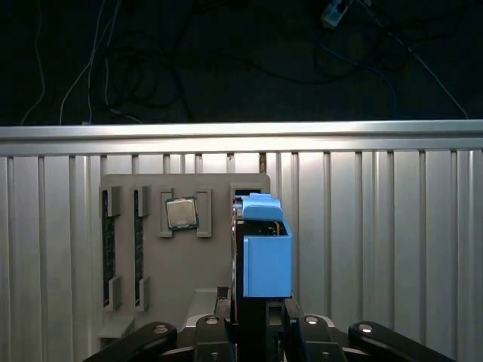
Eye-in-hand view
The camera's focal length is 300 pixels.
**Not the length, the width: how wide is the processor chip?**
3.4 cm.

